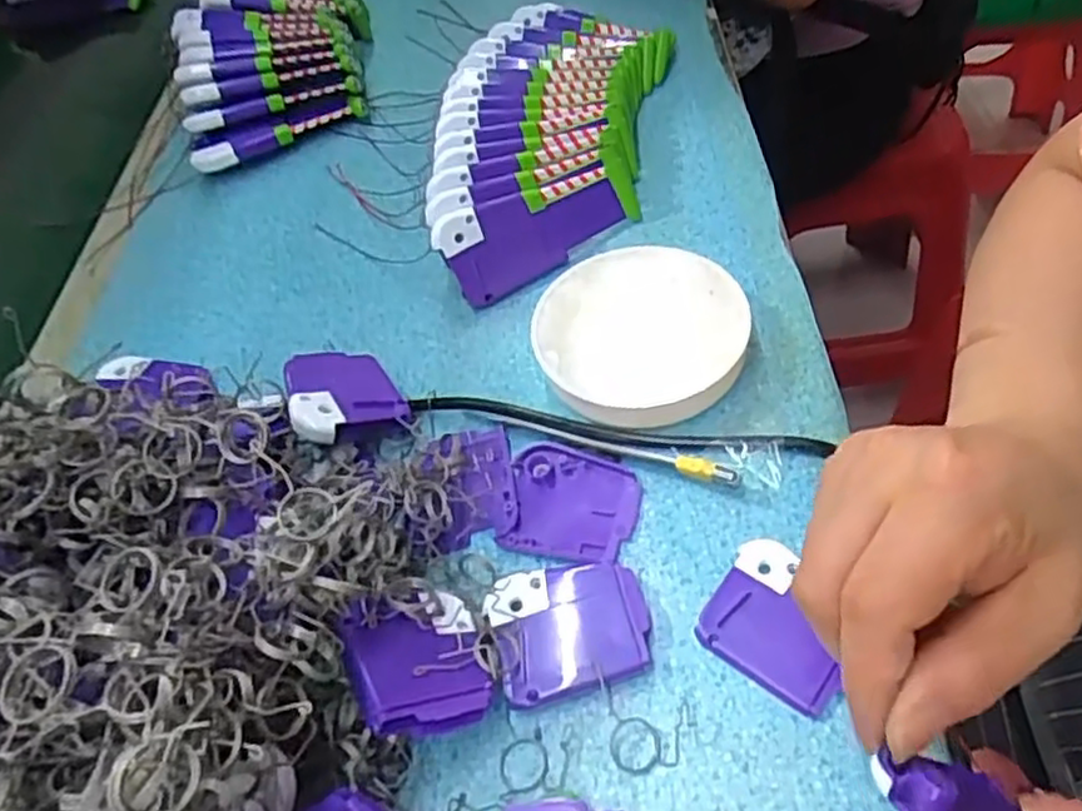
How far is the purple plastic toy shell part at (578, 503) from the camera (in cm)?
37.2
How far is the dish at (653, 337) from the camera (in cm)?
41.5
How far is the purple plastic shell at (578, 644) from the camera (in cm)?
33.1
